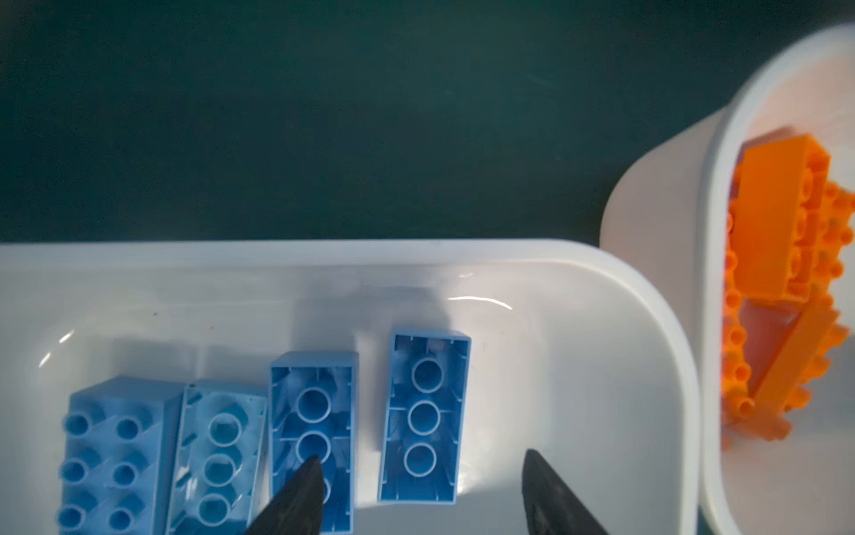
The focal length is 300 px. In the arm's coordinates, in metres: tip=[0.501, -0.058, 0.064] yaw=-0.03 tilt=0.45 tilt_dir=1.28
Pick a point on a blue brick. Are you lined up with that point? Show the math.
Blue brick: pixel (313, 380)
Spot straight below the gripper: (415, 419)
Error right in the picture ≈ -0.040 m
Error up in the picture ≈ 0.015 m
Picture right, in the arm's axes = (cos(yaw), sin(yaw)) = (cos(-0.03), sin(-0.03)) = (1.000, -0.030)
Picture up, in the arm's axes = (-sin(yaw), cos(yaw)) = (0.030, 1.000)
Move = error right · picture right + error up · picture up = -0.040 · (1.000, -0.030) + 0.015 · (0.030, 1.000) = (-0.040, 0.016) m
Goal = tip + move = (0.501, -0.058) + (-0.040, 0.016) = (0.461, -0.042) m
Length of the move = √((-0.040)² + 0.016²) = 0.043 m
Lined up (within 0.02 m)? 0.043 ≥ 0.02, so no
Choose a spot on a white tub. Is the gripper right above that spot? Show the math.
White tub: pixel (672, 224)
Spot straight below the gripper: (415, 419)
Error right in the picture ≈ 0.083 m
Error up in the picture ≈ 0.069 m
Picture right, in the arm's axes = (cos(yaw), sin(yaw)) = (cos(-0.03), sin(-0.03)) = (1.000, -0.030)
Picture up, in the arm's axes = (-sin(yaw), cos(yaw)) = (0.030, 1.000)
Move = error right · picture right + error up · picture up = 0.083 · (1.000, -0.030) + 0.069 · (0.030, 1.000) = (0.085, 0.067) m
Goal = tip + move = (0.501, -0.058) + (0.085, 0.067) = (0.586, 0.009) m
Length of the move = √(0.085² + 0.067²) = 0.108 m
Lined up (within 0.02 m)? 0.108 ≥ 0.02, so no
